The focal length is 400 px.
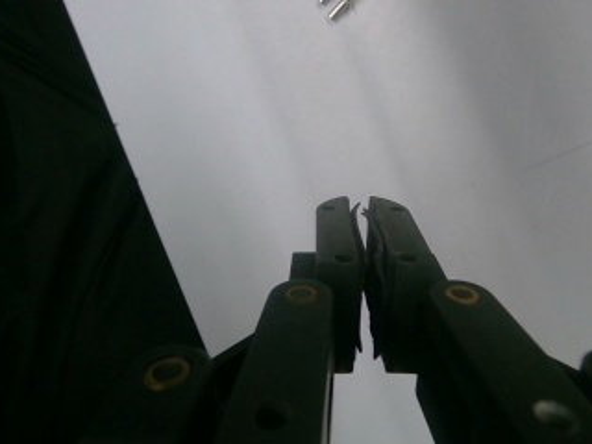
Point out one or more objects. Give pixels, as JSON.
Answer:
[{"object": "pins", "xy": [335, 8]}]

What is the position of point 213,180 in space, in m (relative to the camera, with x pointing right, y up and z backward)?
(-0.049, 0.025, -0.249)

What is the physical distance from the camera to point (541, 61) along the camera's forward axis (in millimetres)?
204

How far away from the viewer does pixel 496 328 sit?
61 millimetres

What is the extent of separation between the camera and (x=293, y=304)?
72 millimetres

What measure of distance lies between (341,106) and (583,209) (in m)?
0.144

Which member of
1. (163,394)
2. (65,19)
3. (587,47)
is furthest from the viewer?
(65,19)

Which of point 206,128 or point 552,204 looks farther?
point 206,128

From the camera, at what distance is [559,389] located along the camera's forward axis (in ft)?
0.160

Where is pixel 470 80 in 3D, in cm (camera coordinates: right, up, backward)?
(9.6, 7.8, -21.3)

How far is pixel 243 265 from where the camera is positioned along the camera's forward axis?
248mm

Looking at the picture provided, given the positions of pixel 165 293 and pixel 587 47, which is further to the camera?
pixel 165 293

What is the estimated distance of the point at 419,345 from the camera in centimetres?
7.7

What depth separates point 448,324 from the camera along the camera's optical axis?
0.063 meters

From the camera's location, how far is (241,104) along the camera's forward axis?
24.2 cm

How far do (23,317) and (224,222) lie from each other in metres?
0.196

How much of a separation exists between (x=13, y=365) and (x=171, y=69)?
0.853 ft

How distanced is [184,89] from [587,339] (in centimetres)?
27.2
